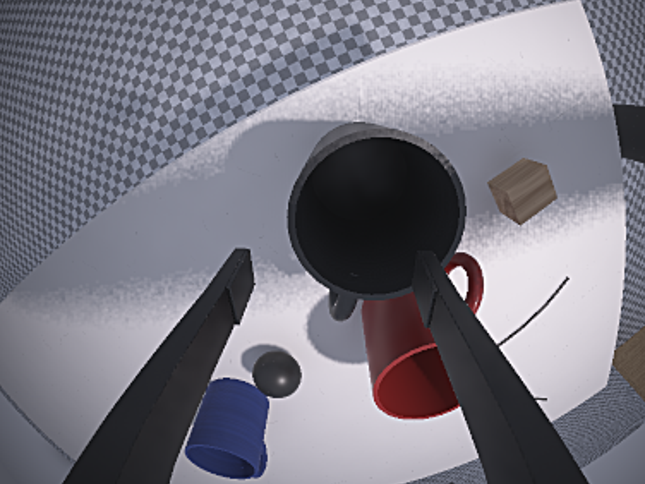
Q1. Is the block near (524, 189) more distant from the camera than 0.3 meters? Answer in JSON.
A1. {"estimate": false}

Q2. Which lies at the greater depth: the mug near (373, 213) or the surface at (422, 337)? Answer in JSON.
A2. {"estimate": "mug near (373, 213)"}

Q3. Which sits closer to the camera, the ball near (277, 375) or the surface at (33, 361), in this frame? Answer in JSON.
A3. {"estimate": "ball near (277, 375)"}

